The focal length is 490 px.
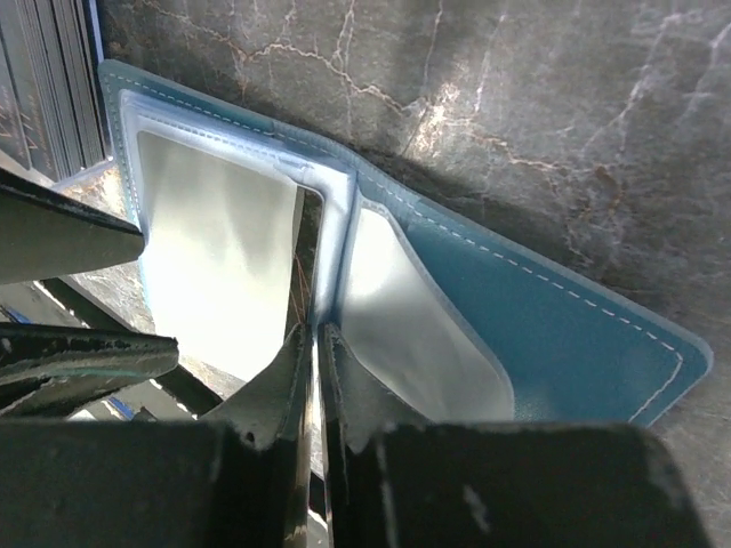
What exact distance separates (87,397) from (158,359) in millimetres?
21

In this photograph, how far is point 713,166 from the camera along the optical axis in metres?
0.082

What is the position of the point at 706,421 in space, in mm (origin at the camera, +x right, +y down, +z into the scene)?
(68, 30, 104)

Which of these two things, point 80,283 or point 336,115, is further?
point 80,283

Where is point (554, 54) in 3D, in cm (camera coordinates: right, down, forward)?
(3.1, -3.7, 8.6)

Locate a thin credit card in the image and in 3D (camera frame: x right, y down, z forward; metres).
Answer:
(222, 251), at (-0.045, -0.007, 0.150)

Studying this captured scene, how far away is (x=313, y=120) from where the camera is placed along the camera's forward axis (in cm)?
11.8

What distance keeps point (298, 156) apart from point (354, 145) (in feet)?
0.047

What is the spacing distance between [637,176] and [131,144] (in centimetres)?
13.4

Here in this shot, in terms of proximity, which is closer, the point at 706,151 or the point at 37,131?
the point at 706,151

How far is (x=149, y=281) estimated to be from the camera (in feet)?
0.595

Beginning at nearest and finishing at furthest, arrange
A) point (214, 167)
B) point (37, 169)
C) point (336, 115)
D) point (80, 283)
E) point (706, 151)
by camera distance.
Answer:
point (706, 151), point (336, 115), point (214, 167), point (37, 169), point (80, 283)

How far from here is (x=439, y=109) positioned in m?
0.101

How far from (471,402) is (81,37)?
0.493 ft

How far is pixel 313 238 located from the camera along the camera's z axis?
0.129 metres

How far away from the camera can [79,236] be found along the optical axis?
0.132 m

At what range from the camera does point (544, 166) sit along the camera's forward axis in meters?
0.096

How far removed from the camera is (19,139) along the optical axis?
0.154m
